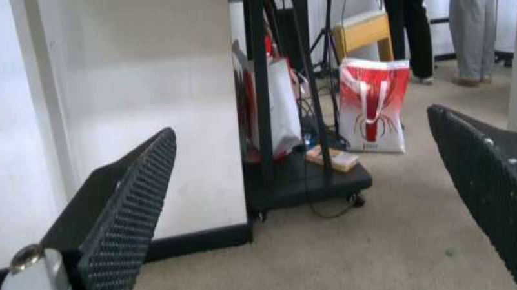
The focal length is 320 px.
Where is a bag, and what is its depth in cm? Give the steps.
Pixel: (374, 87)
Edges: (340, 104), (401, 106)
Size in pixels = √((401 - 340)² + (106 - 104)²) = 61 px
True size ≈ 25.4 cm
Depth = focal length · true size / size in pixels = 320 · 25.4 / 61 = 133.2 cm
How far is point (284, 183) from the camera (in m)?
1.045
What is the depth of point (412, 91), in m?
2.220
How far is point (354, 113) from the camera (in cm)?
137.8
